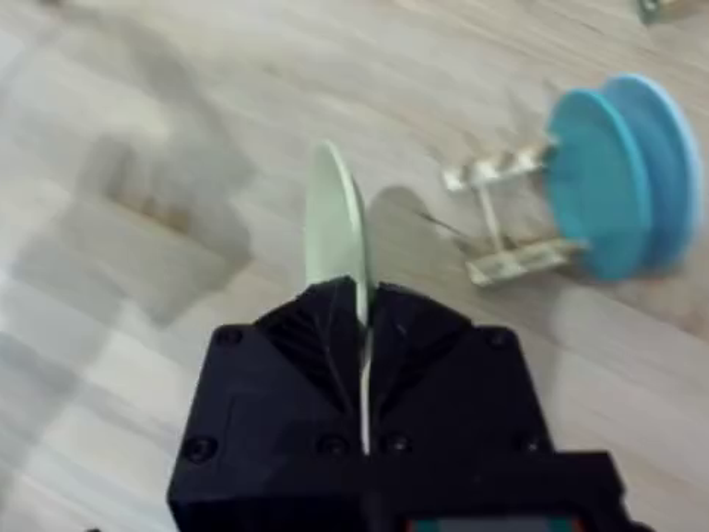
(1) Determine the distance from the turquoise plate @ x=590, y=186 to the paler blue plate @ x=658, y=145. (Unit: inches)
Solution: Roughly 1.9 in in a straight line.
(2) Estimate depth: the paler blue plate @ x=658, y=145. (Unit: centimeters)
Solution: About 26.6 cm from the camera.
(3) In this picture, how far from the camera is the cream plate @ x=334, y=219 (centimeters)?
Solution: Approximately 22.5 cm.
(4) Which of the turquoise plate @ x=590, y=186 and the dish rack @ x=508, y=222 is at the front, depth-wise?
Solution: Should be the turquoise plate.
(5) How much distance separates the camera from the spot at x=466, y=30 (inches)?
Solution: About 15.4 in from the camera.
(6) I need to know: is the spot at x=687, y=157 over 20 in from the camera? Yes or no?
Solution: no
